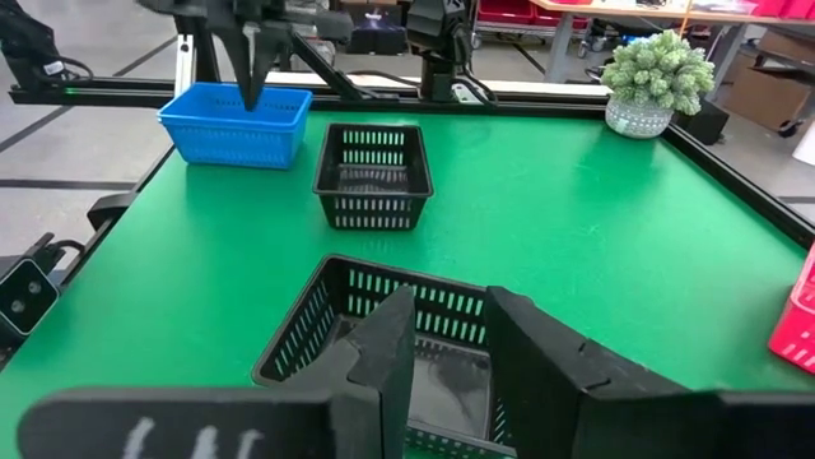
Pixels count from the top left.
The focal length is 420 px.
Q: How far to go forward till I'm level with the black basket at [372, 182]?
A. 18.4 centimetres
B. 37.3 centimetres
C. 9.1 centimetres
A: B
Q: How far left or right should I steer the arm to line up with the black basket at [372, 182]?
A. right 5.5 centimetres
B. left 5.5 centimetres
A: B
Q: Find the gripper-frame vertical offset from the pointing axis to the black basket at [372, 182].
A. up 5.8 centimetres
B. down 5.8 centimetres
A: B
